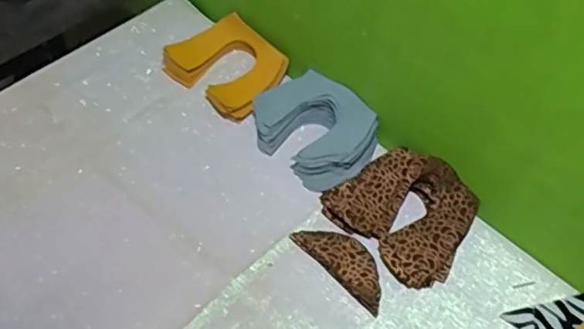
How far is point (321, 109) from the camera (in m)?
0.78
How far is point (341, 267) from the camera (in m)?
0.69
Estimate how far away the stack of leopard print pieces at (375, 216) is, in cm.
73.5
